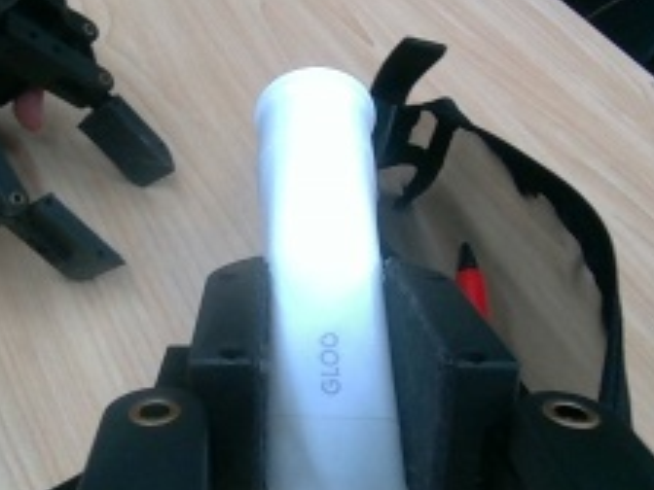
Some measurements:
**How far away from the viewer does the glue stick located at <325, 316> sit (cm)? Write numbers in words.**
Ten centimetres

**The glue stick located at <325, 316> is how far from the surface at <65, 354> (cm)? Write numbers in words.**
Sixteen centimetres

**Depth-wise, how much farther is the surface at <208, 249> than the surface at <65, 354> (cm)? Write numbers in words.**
Five centimetres

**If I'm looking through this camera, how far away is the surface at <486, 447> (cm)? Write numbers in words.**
Eight centimetres

